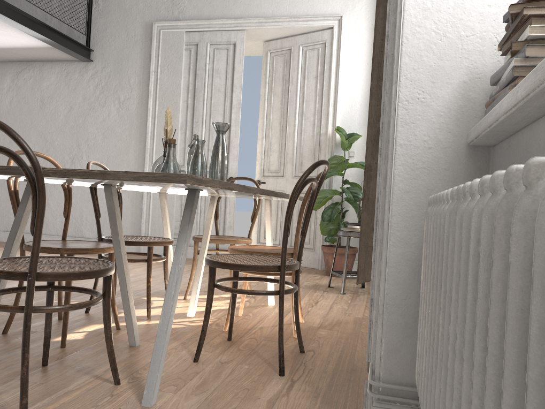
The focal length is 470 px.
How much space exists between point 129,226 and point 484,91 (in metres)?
5.34

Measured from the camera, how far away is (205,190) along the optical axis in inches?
77.5

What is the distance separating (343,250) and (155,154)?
2714 mm

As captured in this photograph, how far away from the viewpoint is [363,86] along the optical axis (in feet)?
17.8

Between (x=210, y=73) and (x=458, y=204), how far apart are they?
5496 mm

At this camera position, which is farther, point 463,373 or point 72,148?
point 72,148

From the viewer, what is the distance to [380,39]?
81.2 inches

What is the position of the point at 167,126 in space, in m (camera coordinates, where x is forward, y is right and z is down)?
(2.57, -0.57, -0.42)

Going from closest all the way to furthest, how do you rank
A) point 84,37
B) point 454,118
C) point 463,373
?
point 463,373, point 454,118, point 84,37

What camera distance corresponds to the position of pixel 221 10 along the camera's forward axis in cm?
583

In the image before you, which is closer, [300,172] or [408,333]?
[408,333]

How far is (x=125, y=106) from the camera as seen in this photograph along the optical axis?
6110 millimetres

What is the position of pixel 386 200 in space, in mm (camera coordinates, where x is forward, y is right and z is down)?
(1443, 347, -12)

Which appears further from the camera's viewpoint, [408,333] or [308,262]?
[308,262]

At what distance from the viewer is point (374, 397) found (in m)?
1.44

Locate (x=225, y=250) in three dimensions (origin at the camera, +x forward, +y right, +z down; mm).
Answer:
(3678, -361, 359)

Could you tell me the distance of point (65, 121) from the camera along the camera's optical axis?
631cm

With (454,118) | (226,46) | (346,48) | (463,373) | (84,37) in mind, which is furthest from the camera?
(84,37)

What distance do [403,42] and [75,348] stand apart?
6.16 ft

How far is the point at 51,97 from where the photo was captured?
637 cm

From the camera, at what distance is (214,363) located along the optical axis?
2069 millimetres

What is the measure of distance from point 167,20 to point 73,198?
2.61m

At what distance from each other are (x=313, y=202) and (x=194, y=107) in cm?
399
